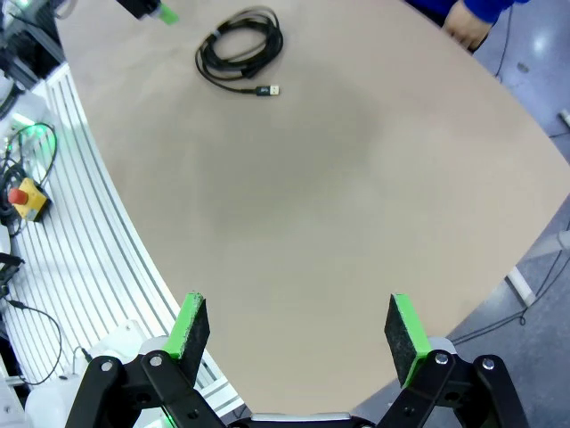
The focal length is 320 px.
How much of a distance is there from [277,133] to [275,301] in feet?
0.738

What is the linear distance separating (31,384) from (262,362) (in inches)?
25.55

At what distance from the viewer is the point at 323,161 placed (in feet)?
1.366

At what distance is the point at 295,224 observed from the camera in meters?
0.402

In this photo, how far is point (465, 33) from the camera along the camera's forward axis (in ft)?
1.646

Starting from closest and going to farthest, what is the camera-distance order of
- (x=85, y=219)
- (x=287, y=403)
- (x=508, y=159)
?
(x=287, y=403)
(x=508, y=159)
(x=85, y=219)

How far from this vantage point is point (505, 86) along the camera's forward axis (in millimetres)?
1350

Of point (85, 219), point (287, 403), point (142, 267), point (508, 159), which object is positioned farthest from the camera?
point (85, 219)

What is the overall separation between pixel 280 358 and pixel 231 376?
2.69 inches

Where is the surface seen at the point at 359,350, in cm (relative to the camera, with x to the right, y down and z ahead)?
(8.7, 15.5, 35.8)

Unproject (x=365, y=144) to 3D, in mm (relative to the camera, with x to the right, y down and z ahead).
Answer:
(106, -104, 415)

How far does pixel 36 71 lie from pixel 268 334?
2.376 m

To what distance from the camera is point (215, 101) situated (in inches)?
18.09

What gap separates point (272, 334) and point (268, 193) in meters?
0.179

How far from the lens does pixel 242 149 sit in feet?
1.425

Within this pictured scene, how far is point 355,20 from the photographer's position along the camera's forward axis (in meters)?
0.469

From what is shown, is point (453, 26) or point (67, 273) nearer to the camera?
point (453, 26)

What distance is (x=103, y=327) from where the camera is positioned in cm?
54.9

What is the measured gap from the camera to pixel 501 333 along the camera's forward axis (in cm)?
108.9

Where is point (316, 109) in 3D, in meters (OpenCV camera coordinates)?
(0.043, -0.159, 0.435)

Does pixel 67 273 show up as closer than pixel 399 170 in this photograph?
No

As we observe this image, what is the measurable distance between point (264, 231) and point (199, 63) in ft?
1.021
